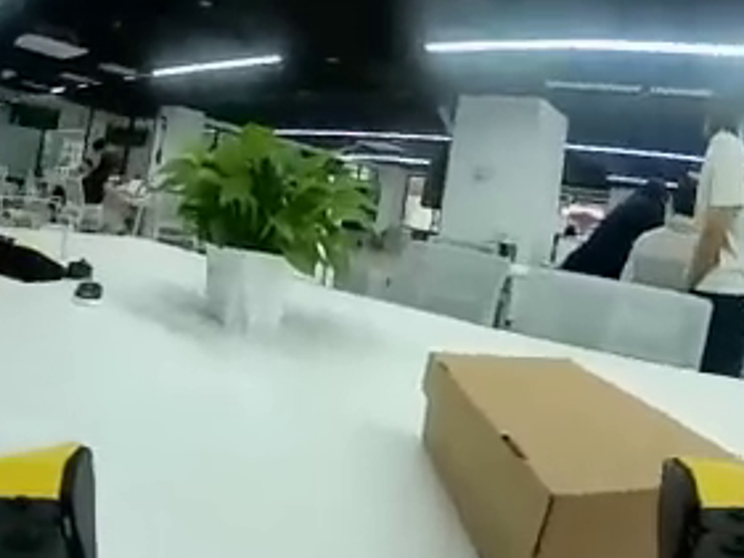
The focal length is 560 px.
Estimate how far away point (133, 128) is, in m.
5.07
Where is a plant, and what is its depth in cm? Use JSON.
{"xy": [263, 218], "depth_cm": 82.9}
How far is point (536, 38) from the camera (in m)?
3.77
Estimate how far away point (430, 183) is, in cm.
493.8
